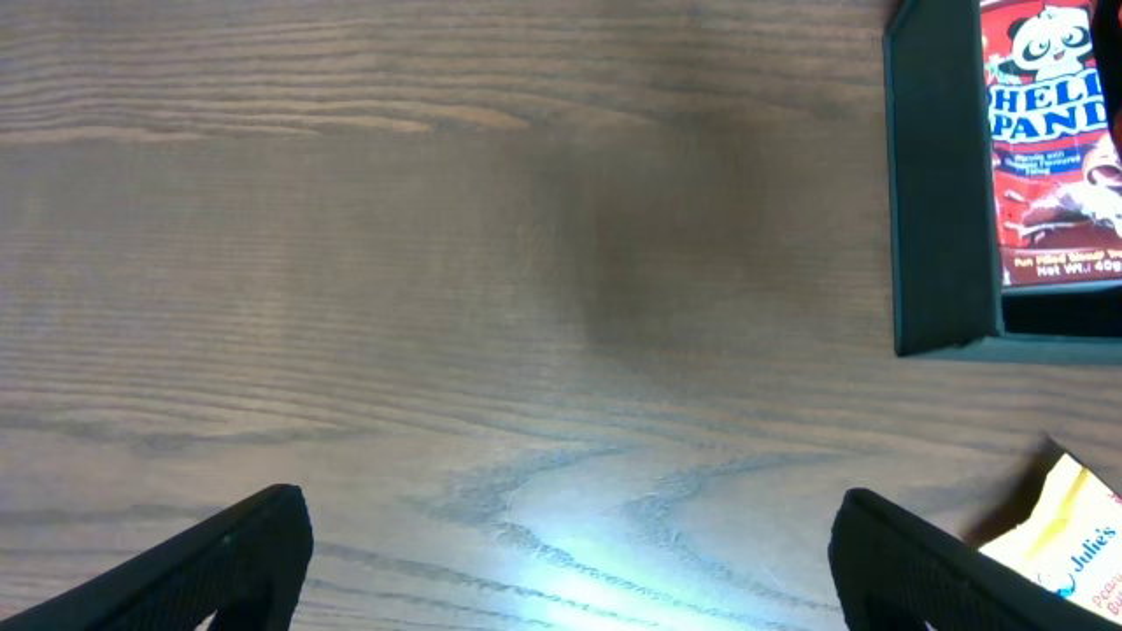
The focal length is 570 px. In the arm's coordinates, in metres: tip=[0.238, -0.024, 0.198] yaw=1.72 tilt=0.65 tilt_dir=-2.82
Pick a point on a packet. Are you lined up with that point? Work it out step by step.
Packet: pixel (1061, 549)
Going straight down, the gripper lands at: (613, 453)
Offset right in the picture ≈ 0.197 m
Offset up in the picture ≈ -0.037 m
Picture right, in the arm's axes = (cos(yaw), sin(yaw)) = (cos(1.72), sin(1.72)) = (-0.149, 0.989)
Picture up, in the arm's axes = (-sin(yaw), cos(yaw)) = (-0.989, -0.149)
Move = offset right × picture right + offset up × picture up = 0.197 × (-0.149, 0.989) + (-0.037) × (-0.989, -0.149) = (0.007, 0.200) m
New position = tip + move = (0.238, -0.024) + (0.007, 0.200) = (0.245, 0.176) m
Length of the move = √(0.007² + 0.200²) = 0.200 m
Lined up (within 0.02 m)? 0.200 ≥ 0.02, so no
